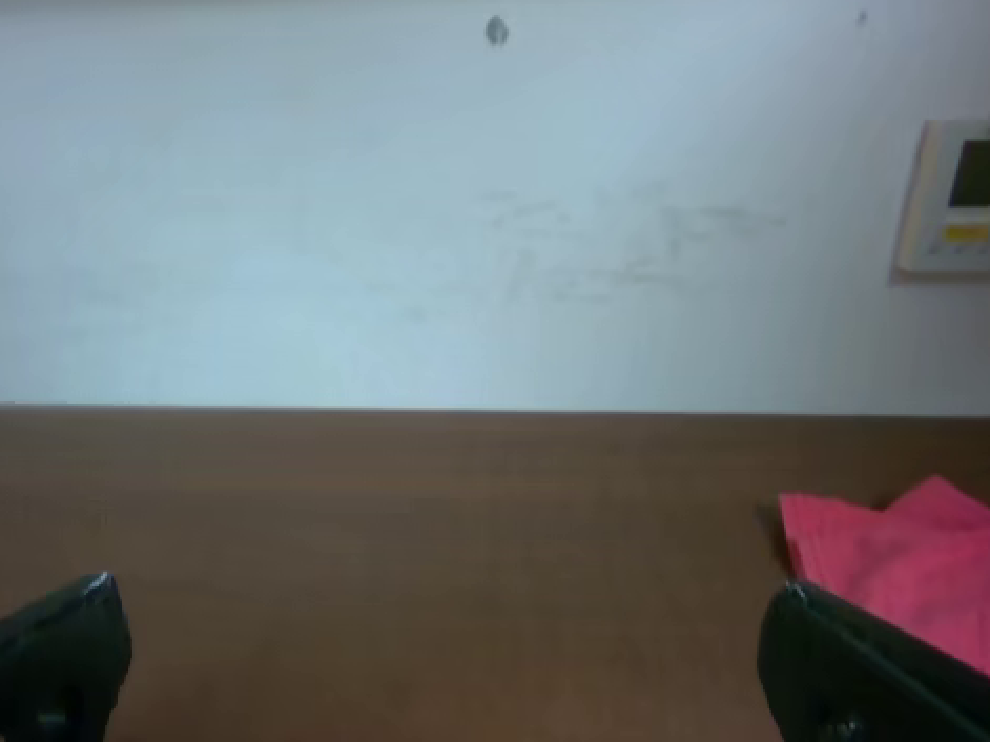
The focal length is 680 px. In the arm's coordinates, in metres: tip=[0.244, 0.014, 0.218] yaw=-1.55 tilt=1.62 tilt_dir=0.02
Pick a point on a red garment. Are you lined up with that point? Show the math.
Red garment: at (980, 581)
Going straight down, the gripper lands: below the image
Error right in the image ≈ 0.278 m
Error up in the image ≈ 0.215 m
Image right, in the arm's axes = (cos(yaw), sin(yaw)) = (cos(-1.55), sin(-1.55)) = (0.021, -1.000)
Image up, in the arm's axes = (-sin(yaw), cos(yaw)) = (1.000, 0.021)
Move = error right × image right + error up × image up = 0.278 × (0.021, -1.000) + 0.215 × (1.000, 0.021) = (0.221, -0.273) m
Goal = tip + move = (0.244, 0.014) + (0.221, -0.273) = (0.465, -0.259) m
Distance to move = √(0.221² + (-0.273)²) = 0.351 m
Lined up (within 0.02 m)? 0.351 ≥ 0.02, so no
